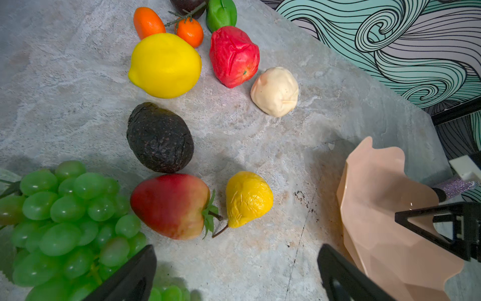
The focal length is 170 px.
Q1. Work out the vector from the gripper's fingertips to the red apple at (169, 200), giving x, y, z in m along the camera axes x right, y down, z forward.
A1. (-0.059, -0.014, 0.054)

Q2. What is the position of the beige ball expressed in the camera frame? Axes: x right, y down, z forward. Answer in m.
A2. (0.053, -0.084, 0.239)

